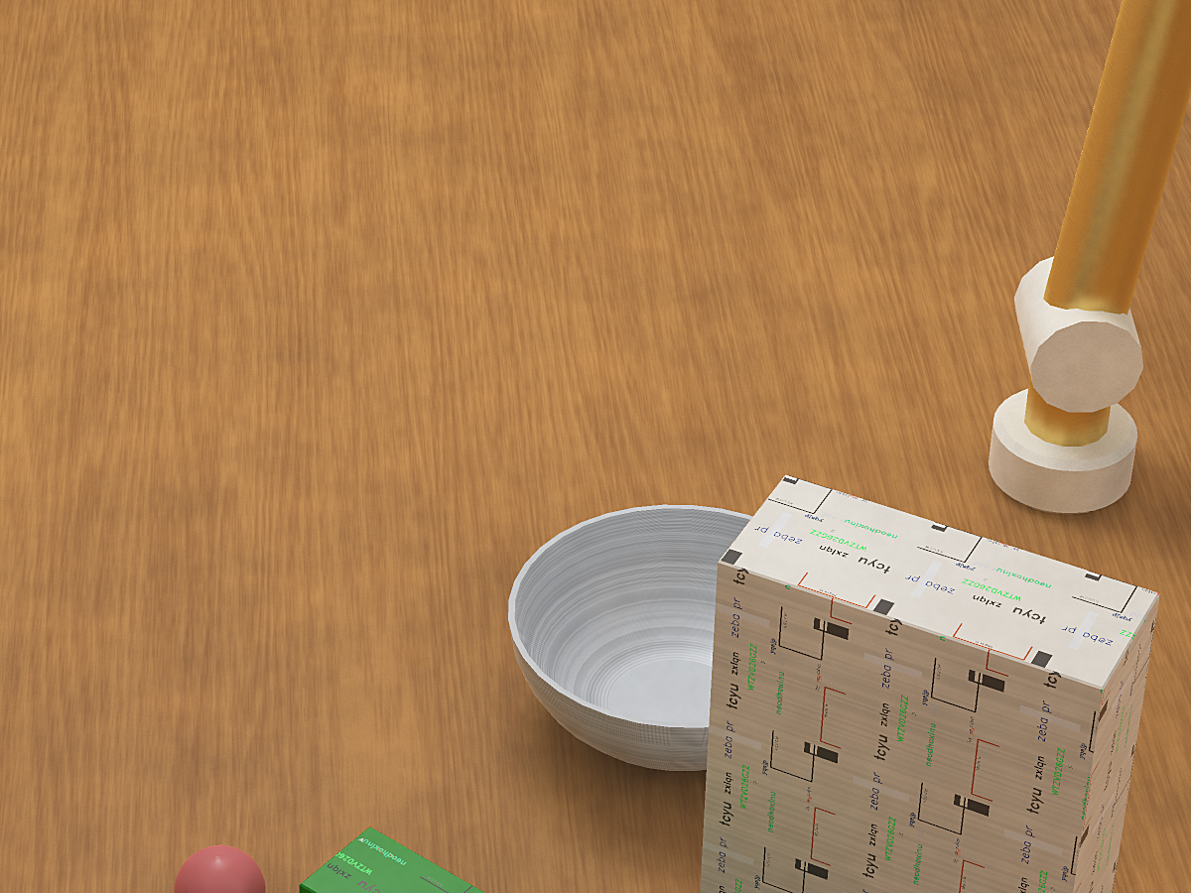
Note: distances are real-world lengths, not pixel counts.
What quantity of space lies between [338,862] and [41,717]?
0.204 metres

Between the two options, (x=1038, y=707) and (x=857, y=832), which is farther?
(x=857, y=832)

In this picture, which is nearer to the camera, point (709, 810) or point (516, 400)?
point (709, 810)

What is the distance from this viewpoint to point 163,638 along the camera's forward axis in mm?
1592

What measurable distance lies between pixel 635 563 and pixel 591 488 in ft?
0.365

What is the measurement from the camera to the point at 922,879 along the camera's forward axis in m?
1.336

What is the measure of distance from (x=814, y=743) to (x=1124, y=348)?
38.8 cm

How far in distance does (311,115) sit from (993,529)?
0.546 m

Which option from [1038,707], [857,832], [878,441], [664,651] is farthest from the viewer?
[878,441]

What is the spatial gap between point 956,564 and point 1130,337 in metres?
0.363

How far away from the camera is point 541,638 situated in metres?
1.553

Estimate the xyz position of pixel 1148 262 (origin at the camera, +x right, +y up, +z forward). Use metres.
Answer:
(0.317, 0.106, 1.874)

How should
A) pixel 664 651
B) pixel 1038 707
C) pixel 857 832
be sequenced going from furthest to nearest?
1. pixel 664 651
2. pixel 857 832
3. pixel 1038 707

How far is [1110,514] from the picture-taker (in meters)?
1.685

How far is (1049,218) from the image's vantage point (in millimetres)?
1909

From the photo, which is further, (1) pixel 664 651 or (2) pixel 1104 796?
(1) pixel 664 651

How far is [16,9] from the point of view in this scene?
208.2 centimetres

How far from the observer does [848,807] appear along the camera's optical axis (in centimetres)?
133.4

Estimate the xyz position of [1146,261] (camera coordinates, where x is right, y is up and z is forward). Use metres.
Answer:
(0.316, 0.106, 1.874)

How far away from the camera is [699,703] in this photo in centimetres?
155.5

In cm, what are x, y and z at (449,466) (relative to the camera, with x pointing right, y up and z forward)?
(-7.6, -1.1, 170.7)

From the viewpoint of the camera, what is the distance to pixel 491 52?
80.72 inches

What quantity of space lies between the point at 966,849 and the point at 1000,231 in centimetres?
65.4
